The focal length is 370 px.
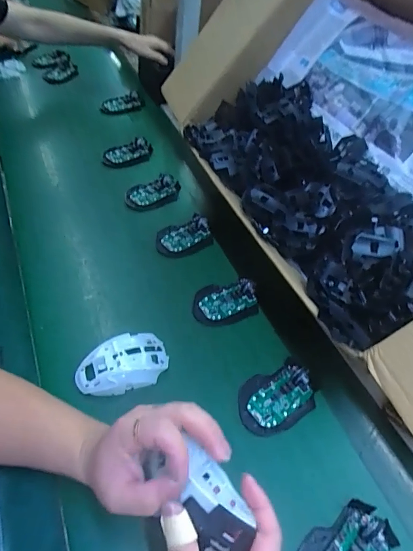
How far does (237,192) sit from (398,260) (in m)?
0.261

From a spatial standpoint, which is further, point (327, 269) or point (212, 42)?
point (212, 42)

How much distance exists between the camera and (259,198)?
1.749 ft

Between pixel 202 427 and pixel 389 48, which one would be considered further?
pixel 389 48

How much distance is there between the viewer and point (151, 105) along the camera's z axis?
38.01 inches

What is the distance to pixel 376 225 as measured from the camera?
1.464 ft

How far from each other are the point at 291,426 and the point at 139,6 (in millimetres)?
1173

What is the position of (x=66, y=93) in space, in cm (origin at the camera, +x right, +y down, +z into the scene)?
(-37.0, -48.0, 98.4)

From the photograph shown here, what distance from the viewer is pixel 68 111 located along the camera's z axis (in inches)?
38.20

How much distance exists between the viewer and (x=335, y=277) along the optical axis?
0.461m

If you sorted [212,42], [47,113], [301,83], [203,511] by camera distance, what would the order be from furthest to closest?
1. [47,113]
2. [212,42]
3. [301,83]
4. [203,511]

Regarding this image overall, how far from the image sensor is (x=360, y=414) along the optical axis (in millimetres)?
508

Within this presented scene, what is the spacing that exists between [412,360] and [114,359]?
33.1 cm

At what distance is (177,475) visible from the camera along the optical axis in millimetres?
292

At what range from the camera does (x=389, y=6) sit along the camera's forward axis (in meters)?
0.562

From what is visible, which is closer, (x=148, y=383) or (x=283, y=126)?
(x=148, y=383)

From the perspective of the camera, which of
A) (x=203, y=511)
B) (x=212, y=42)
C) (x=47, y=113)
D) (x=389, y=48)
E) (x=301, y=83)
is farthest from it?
(x=47, y=113)

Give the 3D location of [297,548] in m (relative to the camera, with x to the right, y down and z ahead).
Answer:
(0.093, 0.281, 0.383)

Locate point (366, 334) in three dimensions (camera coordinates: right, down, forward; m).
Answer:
(0.169, 0.062, 0.394)

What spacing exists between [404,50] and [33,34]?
0.832 metres

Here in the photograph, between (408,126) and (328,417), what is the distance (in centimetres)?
39.5

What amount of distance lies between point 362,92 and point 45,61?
2.940 feet

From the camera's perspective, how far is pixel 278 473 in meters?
0.437
